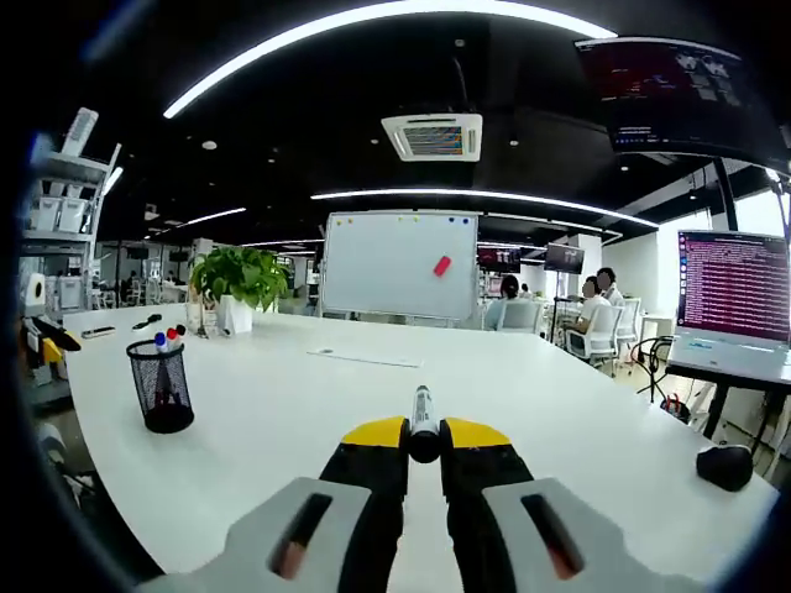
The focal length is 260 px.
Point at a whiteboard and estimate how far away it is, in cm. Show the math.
Pixel: (383, 256)
Edge pixels: (397, 313), (405, 211)
Apparent size = sqrt((405 - 397)^2 + (313 - 211)^2) = 102 px
Real size: about 59.1 cm
Distance from the camera = focal length * real size / apparent size = 260 * 59.1 / 102 = 150.6 cm
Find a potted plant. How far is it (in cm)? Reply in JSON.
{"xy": [242, 278], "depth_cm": 67.3}
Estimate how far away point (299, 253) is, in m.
4.923
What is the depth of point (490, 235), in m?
5.585
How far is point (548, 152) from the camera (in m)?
2.664
